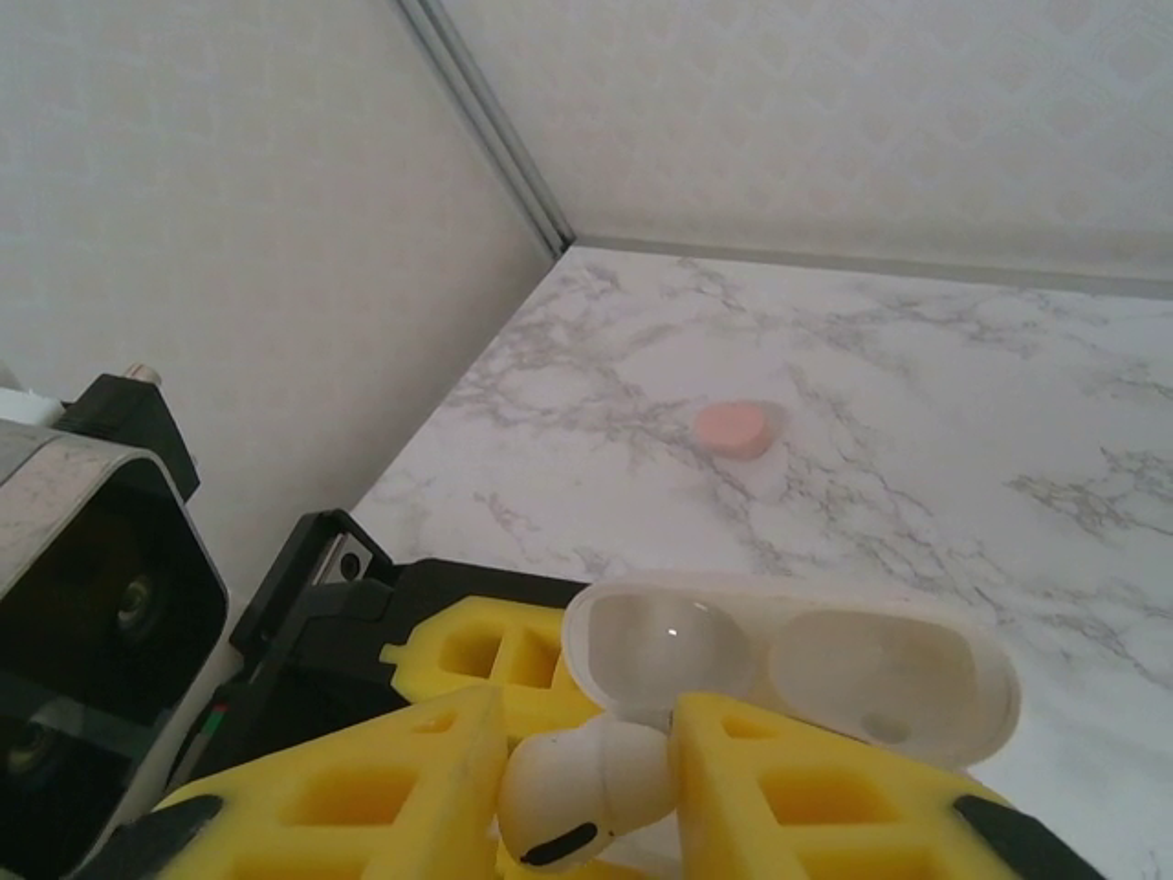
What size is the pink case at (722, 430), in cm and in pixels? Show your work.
Physical size ≈ 6.3 cm
Opposite edges: (693, 430), (770, 430)
Size in the image = 770 - 693 = 77 px
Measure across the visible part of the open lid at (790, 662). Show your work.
Physical size ≈ 6.1 cm
Opposite edges: (561, 630), (1020, 695)
Size in the image = √((1020 - 561)² + (695 - 630)²) = 464 px
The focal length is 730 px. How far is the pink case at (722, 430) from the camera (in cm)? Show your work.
Depth = focal length × physical size / size in the image = 730 × 6.3 / 77 = 59.7 cm
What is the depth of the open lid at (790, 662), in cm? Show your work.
Depth = focal length × physical size / size in the image = 730 × 6.1 / 464 = 9.6 cm
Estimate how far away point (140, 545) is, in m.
0.089
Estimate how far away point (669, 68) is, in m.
0.610
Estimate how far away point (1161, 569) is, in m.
0.387
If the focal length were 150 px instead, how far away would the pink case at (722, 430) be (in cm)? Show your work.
Depth = focal length × physical size / size in the image = 150 × 6.3 / 77 = 12.3 cm
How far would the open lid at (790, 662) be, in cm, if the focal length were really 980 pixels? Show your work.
Depth = focal length × physical size / size in the image = 980 × 6.1 / 464 = 12.9 cm
